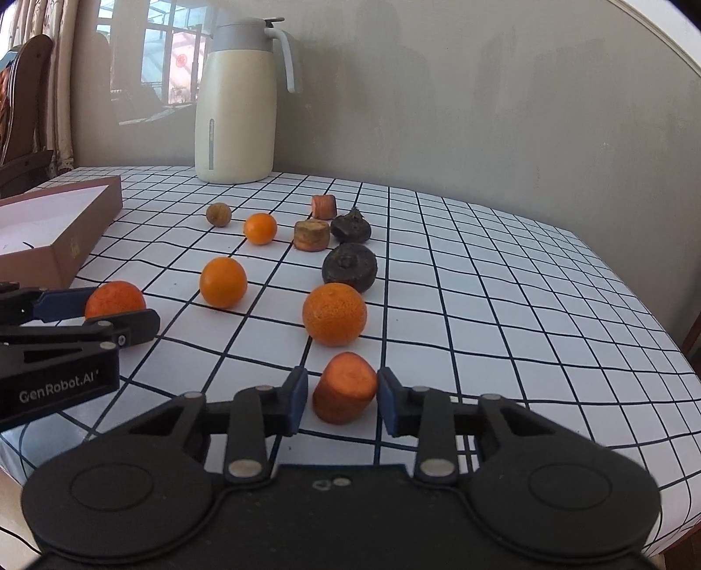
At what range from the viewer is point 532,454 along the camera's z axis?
0.055 m

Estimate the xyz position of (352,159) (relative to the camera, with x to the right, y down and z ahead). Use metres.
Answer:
(0.017, -0.249, 0.552)

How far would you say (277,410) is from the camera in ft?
0.305

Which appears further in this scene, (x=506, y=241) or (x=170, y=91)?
(x=170, y=91)

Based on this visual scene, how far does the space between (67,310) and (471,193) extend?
0.608 m

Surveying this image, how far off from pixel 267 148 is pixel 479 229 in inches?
13.65

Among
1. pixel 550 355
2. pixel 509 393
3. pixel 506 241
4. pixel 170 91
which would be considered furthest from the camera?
pixel 170 91

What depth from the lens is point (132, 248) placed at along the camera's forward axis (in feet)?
0.910

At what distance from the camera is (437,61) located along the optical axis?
0.434 m

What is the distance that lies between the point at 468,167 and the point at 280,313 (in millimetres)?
475

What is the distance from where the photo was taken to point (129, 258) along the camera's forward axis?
0.858ft

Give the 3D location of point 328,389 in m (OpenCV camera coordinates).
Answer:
(-0.007, 0.042, 0.146)

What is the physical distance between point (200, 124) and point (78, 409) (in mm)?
445

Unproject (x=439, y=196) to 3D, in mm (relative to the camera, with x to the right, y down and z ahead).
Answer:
(169, -179, 541)

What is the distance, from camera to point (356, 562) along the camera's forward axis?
3.6 centimetres

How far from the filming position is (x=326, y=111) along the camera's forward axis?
511mm

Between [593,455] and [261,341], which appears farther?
[261,341]

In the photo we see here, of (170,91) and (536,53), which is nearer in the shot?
(536,53)

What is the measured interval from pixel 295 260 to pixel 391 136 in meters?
0.363

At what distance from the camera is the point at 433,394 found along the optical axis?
0.302ft

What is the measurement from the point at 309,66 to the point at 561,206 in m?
0.546

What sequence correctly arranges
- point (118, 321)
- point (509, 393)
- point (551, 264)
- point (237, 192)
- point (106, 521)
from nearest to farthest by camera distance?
point (106, 521)
point (118, 321)
point (509, 393)
point (551, 264)
point (237, 192)

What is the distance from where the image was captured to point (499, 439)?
6.5cm
